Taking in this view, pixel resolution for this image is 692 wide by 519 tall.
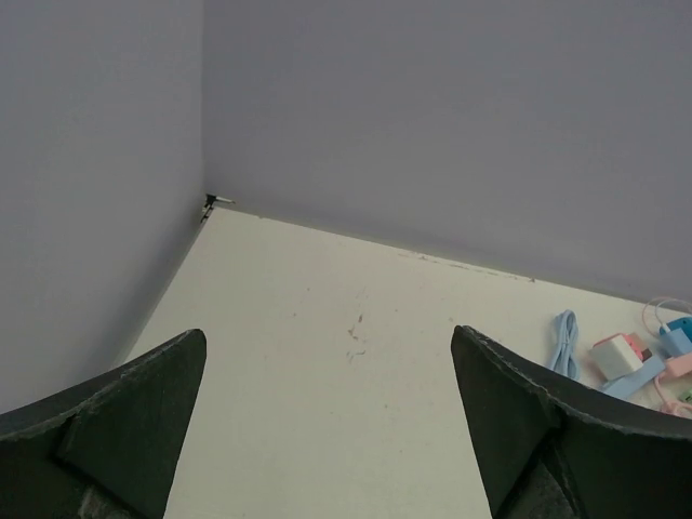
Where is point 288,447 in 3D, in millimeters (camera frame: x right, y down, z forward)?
(-80, 228, 520)

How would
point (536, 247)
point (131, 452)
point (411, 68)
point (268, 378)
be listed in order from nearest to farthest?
point (131, 452), point (268, 378), point (411, 68), point (536, 247)

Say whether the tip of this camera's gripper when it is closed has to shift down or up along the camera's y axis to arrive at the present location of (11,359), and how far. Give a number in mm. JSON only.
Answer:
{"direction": "down", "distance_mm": 69}

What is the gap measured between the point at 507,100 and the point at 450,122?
9.5 cm

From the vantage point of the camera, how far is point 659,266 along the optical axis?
0.85 m

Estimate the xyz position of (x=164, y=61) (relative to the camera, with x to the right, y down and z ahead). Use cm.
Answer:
(-25.5, -27.4, 56.6)

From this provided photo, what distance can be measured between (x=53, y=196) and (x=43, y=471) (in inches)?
17.05

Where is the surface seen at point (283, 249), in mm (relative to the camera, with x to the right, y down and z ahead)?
(-127, -25, 774)

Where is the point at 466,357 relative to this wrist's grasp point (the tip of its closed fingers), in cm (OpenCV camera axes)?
(4.3, 0.5, -1.8)

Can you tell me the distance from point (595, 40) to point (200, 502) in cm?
79.2

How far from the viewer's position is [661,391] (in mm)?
704

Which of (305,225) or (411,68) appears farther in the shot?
(305,225)

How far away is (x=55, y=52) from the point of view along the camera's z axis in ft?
1.22

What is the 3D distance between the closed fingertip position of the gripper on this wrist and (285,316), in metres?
0.53

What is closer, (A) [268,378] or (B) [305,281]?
(A) [268,378]

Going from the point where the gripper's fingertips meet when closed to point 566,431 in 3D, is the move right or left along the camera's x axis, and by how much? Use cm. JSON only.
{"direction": "right", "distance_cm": 4.5}

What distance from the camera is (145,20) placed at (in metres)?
0.50

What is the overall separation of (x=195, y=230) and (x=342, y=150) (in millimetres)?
319

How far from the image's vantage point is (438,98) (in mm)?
681

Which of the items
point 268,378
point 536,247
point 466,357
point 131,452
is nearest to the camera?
point 131,452

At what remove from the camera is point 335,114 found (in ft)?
2.36

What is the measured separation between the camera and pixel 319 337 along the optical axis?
0.65 meters

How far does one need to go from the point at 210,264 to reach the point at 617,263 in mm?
802

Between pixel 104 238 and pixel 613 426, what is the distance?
0.58 m

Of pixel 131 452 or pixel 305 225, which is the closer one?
pixel 131 452

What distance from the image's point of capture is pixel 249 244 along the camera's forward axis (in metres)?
0.77

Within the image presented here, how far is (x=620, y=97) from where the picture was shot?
64.8 centimetres
